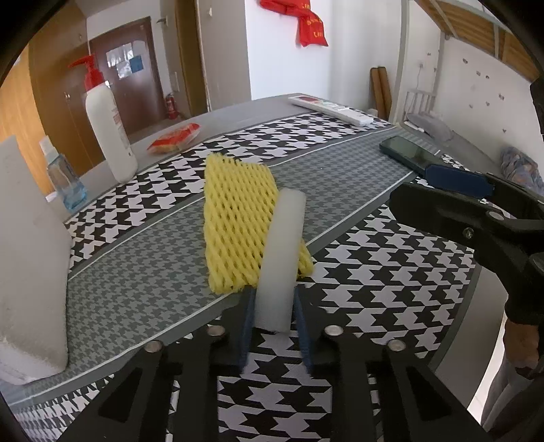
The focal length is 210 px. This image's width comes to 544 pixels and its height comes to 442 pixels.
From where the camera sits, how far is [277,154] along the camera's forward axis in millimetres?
243

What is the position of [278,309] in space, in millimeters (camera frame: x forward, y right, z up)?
(113, 3, -41)

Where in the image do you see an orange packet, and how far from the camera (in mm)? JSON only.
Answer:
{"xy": [175, 137], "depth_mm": 258}

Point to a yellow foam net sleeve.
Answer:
[235,221]

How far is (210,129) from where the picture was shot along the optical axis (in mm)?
314

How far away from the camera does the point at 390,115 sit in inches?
40.48

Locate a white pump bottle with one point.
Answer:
[107,129]

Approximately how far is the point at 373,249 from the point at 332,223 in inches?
1.59

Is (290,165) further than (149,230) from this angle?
Yes

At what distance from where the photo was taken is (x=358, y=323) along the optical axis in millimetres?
114

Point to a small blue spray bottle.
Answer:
(66,180)

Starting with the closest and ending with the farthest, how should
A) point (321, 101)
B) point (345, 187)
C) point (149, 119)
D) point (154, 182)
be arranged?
point (345, 187) < point (154, 182) < point (321, 101) < point (149, 119)

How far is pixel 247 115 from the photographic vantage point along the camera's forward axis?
35.5 centimetres

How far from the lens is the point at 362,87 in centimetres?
150.7

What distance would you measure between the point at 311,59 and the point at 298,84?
0.237m

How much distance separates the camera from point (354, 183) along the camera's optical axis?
0.202m

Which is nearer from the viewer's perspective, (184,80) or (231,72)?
(231,72)

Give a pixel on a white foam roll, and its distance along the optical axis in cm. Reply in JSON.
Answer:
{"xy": [282, 255], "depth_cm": 12.7}

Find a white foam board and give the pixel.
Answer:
(24, 258)

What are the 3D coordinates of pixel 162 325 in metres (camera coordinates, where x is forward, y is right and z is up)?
(0.116, -0.074, -0.059)

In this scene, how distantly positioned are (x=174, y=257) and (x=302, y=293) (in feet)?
0.339

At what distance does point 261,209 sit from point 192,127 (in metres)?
0.222

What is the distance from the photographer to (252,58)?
90.3cm
